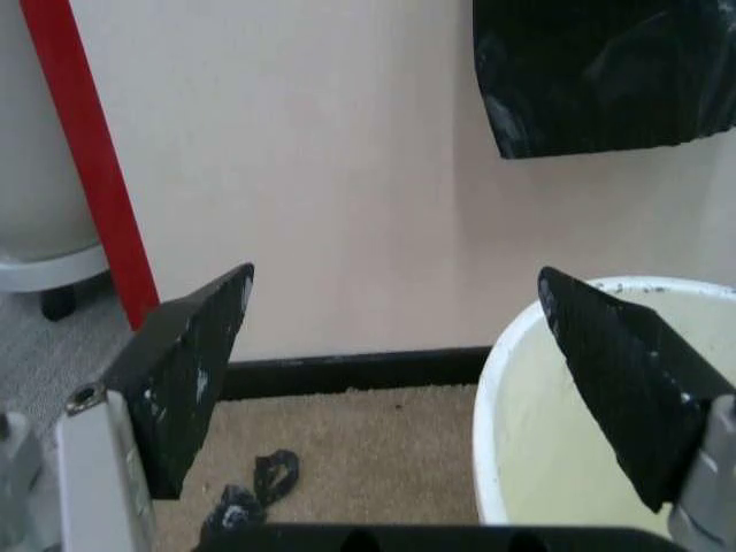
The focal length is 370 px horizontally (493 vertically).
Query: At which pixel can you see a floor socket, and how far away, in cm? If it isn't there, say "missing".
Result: missing
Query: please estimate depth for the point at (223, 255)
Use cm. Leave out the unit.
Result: 49.7
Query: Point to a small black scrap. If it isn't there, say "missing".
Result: (263, 498)
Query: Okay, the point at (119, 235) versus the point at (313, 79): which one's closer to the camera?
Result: point at (313, 79)
